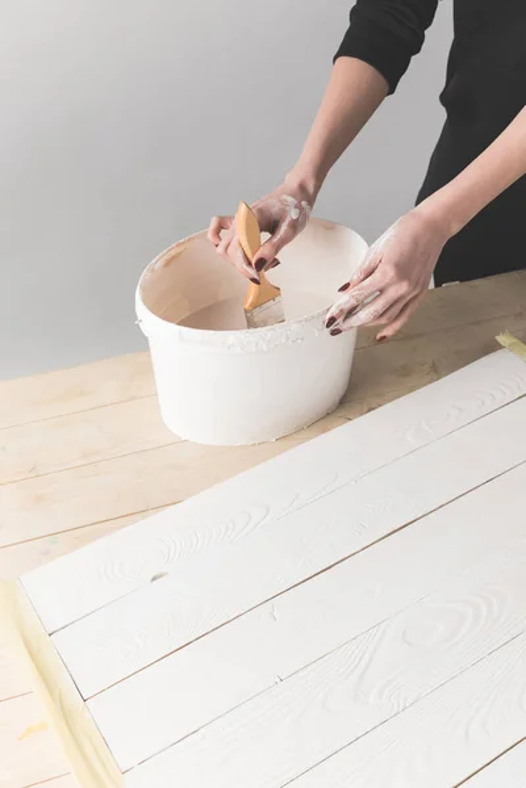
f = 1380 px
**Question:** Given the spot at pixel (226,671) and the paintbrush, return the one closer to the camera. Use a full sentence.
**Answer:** Checking the spot at pixel (226,671) against the paintbrush, the one with less depth is the spot at pixel (226,671).

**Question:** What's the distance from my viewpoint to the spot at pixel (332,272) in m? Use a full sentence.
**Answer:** The depth at the spot at pixel (332,272) is 2.03 meters.

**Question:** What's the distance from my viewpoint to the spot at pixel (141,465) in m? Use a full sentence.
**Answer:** The distance between the lens and the spot at pixel (141,465) is 1.88 meters.

